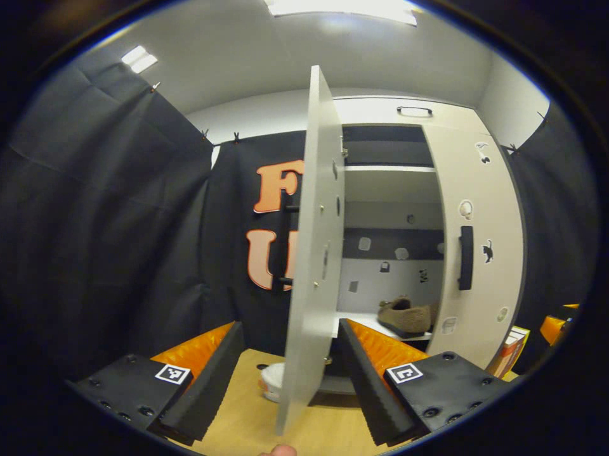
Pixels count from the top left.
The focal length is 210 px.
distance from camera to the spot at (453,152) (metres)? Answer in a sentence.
Relative to the camera, the spot at (453,152) sits at a depth of 0.381 meters.
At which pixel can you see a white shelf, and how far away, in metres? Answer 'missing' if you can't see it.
(368,319), 0.539 meters
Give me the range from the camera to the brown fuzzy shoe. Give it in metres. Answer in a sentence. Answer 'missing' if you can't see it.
The brown fuzzy shoe lies at roughly 0.370 meters from the camera.
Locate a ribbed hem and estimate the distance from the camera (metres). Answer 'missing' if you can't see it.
missing
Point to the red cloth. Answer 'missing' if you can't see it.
missing
